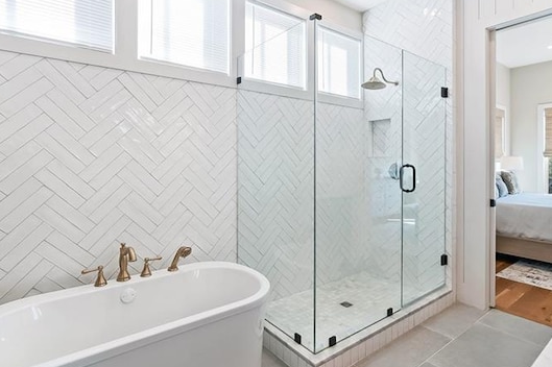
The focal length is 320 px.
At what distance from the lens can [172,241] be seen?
238 cm

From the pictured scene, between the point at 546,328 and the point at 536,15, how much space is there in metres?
2.43

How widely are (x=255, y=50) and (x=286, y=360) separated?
2360 mm

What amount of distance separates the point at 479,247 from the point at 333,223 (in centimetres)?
129

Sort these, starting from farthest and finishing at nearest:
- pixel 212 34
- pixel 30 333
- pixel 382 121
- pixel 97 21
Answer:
pixel 382 121, pixel 212 34, pixel 97 21, pixel 30 333

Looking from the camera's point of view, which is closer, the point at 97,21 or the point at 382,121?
the point at 97,21

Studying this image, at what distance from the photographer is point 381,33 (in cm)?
335

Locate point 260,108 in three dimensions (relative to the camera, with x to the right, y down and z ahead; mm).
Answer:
(-128, -637, 2689)

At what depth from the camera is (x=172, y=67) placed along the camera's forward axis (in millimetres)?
2318

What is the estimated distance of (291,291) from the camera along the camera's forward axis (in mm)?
2836

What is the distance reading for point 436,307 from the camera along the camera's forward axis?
2679 millimetres

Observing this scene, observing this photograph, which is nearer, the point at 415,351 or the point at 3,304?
the point at 3,304

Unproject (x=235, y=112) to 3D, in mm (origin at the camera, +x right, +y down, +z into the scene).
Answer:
(-335, -600, 2654)

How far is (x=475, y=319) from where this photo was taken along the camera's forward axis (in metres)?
2.57

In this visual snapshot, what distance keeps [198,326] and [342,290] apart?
1.69m

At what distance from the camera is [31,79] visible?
6.12ft

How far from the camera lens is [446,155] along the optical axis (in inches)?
114

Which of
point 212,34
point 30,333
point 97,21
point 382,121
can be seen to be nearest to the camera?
point 30,333

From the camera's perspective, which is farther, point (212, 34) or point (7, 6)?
point (212, 34)

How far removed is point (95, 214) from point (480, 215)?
3.00m

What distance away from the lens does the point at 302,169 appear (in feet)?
8.48

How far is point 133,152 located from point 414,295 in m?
2.53

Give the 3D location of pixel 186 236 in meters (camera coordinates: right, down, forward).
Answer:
(-0.67, 0.39, 2.43)
